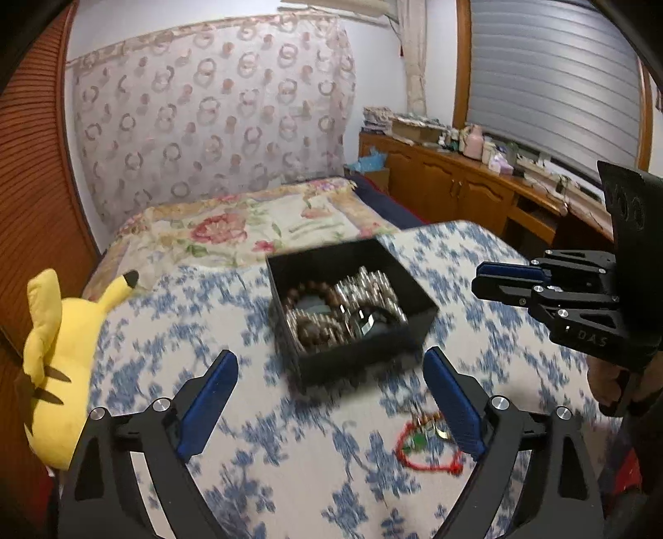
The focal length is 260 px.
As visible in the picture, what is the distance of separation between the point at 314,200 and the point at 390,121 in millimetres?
1162

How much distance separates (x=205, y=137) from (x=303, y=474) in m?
2.08

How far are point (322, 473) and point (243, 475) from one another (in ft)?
0.20

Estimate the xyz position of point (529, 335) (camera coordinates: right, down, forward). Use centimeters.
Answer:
(25.4, 6.8, 24.9)

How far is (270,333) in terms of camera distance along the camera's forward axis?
25.5 centimetres

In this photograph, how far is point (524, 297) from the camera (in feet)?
0.42

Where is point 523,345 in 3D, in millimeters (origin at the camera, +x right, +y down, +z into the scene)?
(234, 77, 237)

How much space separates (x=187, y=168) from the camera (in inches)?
63.05

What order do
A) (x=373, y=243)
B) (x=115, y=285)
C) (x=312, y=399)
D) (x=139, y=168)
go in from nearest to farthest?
(x=312, y=399) < (x=373, y=243) < (x=115, y=285) < (x=139, y=168)

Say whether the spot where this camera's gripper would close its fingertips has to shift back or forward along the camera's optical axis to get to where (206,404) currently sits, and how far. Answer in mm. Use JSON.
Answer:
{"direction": "back", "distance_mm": 52}

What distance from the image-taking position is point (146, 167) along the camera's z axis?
1417mm

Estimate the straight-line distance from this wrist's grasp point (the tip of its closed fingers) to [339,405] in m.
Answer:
0.10

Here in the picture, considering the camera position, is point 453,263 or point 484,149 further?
point 484,149

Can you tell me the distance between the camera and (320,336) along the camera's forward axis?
232 millimetres

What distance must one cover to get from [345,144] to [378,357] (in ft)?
7.49

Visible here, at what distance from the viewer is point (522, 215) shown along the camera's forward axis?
3.358 feet

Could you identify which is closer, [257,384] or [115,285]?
[257,384]

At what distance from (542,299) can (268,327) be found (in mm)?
246

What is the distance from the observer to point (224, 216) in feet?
3.65

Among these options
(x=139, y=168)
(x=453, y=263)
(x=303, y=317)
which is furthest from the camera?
(x=139, y=168)

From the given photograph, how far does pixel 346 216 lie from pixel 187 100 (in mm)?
1539

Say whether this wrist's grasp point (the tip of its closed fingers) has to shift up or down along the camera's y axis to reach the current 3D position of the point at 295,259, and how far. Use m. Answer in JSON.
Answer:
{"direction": "up", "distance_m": 0.059}

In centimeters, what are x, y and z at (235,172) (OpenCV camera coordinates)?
(-77.3, -88.5, 181.6)

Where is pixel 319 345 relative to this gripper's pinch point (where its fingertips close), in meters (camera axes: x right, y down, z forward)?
(-0.010, 0.024, 0.100)

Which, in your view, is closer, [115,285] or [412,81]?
[115,285]

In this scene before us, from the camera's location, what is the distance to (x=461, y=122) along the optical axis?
1.53 m

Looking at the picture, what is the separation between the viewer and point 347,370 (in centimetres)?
21.4
